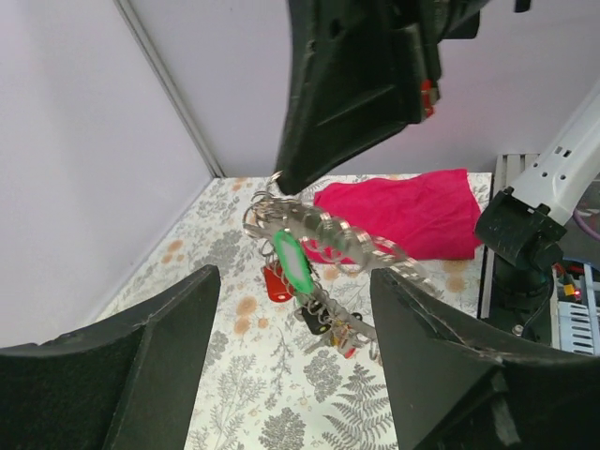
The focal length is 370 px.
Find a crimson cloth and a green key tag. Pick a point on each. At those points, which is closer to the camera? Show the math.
Crimson cloth: at (427, 213), depth ≈ 64.8 cm
Green key tag: at (291, 253), depth ≈ 19.5 cm
Depths: 19.5 < 64.8
Closer: green key tag
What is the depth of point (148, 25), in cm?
82.1
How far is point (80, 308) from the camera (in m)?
0.752
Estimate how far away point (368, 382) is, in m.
0.481
